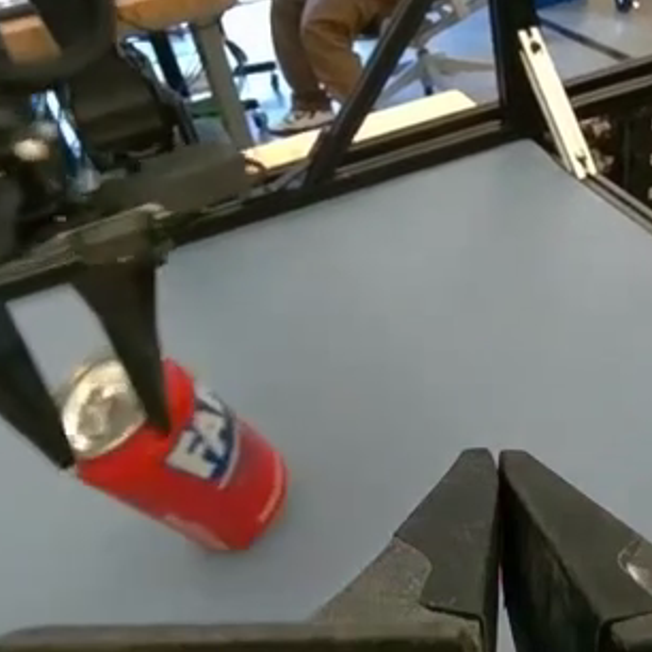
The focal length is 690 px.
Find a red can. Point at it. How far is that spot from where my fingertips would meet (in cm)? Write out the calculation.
Where the fingertips would meet: pixel (493, 487), depth ≈ 11.0 cm
Red can: pixel (199, 476), depth ≈ 31.5 cm
Ahead = object depth - fingertip depth = 31.5 - 11.0 = 20.5 cm
Right of the fingertips ≈ -11.6 cm
Down from the fingertips ≈ 3.1 cm
Straight-line distance = sqrt(ahead^2 + right^2 + down^2) = sqrt(20.5^2 + (-11.6)^2 + 3.1^2) = 23.8 cm
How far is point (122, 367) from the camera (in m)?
0.28
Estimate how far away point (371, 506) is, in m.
0.39
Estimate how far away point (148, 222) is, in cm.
25.6
